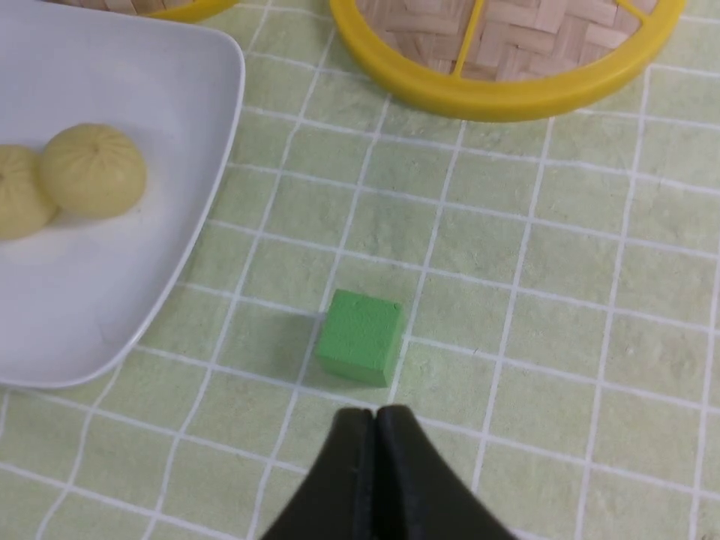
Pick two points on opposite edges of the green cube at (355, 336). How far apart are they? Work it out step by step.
Physical span ≈ 3.8 cm
Endpoints: (323, 328), (398, 347)
Span in the image = √((398 − 323)² + (347 − 328)²) = 77 px
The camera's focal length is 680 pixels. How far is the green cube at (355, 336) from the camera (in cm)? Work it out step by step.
Depth = focal length × physical span / span in the image = 680 × 3.8 / 77 = 33.6 cm
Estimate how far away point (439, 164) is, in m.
0.395
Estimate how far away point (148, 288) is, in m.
0.374
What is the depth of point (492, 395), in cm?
34.0
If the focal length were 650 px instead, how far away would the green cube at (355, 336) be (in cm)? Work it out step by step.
Depth = focal length × physical span / span in the image = 650 × 3.8 / 77 = 32.1 cm
